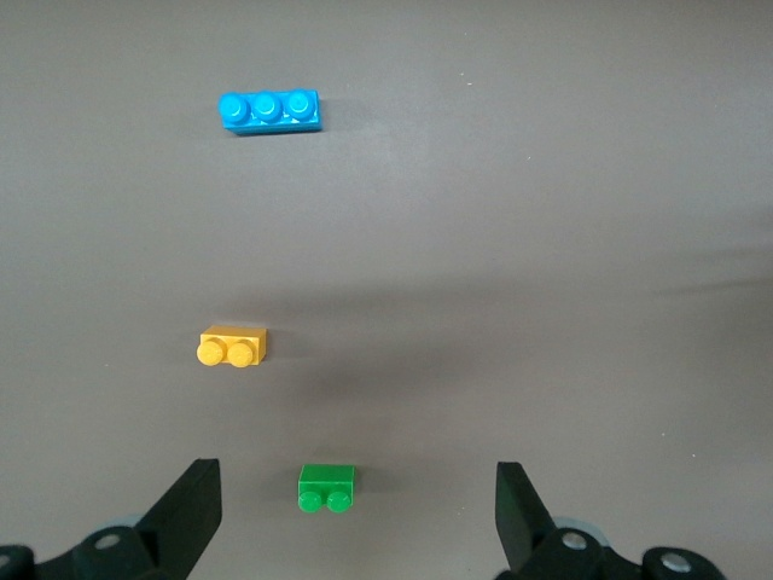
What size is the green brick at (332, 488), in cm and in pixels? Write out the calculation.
Real size ≈ 6.2 cm
Edge pixels: (298, 488), (353, 488)
Size in pixels = 353 - 298 = 55 px
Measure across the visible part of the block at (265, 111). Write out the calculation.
Real size ≈ 9.4 cm
Edge pixels: (221, 114), (319, 109)
Size in pixels = sqrt((319 - 221)^2 + (114 - 109)^2) = 98 px
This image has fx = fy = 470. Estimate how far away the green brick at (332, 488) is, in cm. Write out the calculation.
Distance from the camera = focal length * real size / size in pixels = 470 * 6.2 / 55 = 53.0 cm
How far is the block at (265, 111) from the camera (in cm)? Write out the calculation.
Distance from the camera = focal length * real size / size in pixels = 470 * 9.4 / 98 = 45.1 cm
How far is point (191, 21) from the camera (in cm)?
47.2
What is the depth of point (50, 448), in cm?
55.2
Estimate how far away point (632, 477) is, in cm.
59.2
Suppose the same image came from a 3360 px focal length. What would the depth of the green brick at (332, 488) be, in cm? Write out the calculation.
Distance from the camera = focal length * real size / size in pixels = 3360 * 6.2 / 55 = 378.8 cm
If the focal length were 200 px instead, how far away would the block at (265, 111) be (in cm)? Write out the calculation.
Distance from the camera = focal length * real size / size in pixels = 200 * 9.4 / 98 = 19.2 cm
